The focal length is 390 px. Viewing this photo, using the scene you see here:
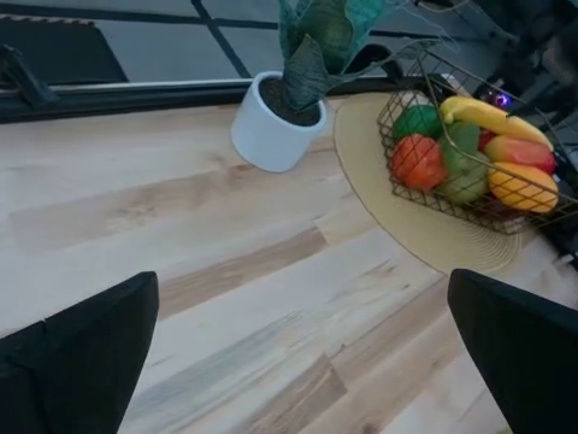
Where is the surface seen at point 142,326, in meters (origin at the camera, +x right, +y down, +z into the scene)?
(-0.036, 0.027, 0.093)

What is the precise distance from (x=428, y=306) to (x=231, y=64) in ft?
6.130

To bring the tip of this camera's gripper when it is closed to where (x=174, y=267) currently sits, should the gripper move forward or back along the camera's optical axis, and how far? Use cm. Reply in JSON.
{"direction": "forward", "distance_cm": 23.6}

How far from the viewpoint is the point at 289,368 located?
345 mm

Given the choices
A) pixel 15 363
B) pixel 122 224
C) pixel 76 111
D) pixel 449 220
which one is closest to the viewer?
pixel 15 363

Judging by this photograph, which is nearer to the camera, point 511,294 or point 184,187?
point 511,294

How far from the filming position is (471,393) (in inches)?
16.96

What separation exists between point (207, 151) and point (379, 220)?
23.9 centimetres

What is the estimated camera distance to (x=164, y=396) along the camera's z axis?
0.285 m

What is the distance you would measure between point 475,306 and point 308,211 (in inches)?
14.62

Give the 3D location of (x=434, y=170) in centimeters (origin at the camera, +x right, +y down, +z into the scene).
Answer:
(20.3, -6.5, 55.8)

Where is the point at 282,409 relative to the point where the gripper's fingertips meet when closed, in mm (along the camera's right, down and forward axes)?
(-10, 140, 213)

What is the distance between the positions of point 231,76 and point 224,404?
1911mm

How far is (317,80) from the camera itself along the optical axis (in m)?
0.380

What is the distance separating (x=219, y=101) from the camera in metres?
0.492

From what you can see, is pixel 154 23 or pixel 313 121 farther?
pixel 154 23

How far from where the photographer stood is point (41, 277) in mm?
288

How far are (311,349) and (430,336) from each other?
0.531 feet

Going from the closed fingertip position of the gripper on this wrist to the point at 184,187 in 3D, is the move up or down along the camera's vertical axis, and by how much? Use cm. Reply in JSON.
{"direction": "up", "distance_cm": 5.1}

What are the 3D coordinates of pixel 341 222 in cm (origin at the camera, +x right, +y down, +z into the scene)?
(6.3, 0.7, 48.3)

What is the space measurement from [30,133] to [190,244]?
180 millimetres

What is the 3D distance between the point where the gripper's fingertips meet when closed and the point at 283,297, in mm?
280

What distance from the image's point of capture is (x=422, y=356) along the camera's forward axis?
42.7 cm

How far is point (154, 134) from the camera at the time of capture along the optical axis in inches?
16.45

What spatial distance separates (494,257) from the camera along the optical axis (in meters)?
0.598

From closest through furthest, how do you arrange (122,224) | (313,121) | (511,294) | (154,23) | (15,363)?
1. (15,363)
2. (511,294)
3. (122,224)
4. (313,121)
5. (154,23)

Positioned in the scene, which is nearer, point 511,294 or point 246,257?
point 511,294
